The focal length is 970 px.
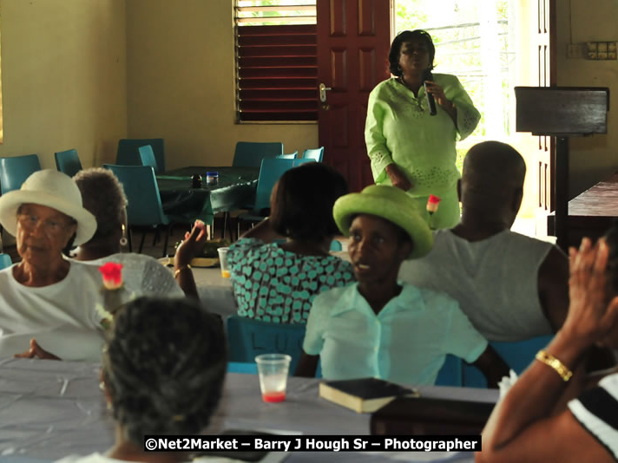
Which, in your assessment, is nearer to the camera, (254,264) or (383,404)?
(383,404)

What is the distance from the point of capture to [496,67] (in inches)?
457

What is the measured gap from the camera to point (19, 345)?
286 cm

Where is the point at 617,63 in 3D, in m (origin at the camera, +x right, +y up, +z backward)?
(2.95, 1.60, -9.21)

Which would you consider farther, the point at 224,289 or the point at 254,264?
the point at 224,289

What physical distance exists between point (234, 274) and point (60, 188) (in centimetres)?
60

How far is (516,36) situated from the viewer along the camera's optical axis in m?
9.49

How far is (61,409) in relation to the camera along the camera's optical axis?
213cm

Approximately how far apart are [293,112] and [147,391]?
8.97 m

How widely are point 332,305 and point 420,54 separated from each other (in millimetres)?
2668

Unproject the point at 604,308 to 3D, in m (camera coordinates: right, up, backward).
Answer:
(0.50, -0.13, -1.63)

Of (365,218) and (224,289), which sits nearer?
(365,218)

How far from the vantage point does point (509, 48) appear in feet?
38.0

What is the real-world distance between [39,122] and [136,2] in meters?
2.22

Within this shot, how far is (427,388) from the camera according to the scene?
220 centimetres

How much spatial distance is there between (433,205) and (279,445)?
2.61 m

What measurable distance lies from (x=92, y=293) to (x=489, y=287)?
3.90 ft

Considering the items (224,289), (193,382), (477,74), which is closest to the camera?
(193,382)

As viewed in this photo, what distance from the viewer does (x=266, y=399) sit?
2163 millimetres

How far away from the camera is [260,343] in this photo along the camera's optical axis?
2941mm

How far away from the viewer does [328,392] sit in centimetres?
214

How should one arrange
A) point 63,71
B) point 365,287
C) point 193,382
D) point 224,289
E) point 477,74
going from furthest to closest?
point 477,74
point 63,71
point 224,289
point 365,287
point 193,382

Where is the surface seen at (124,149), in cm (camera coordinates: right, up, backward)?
(-188, 84, -987)
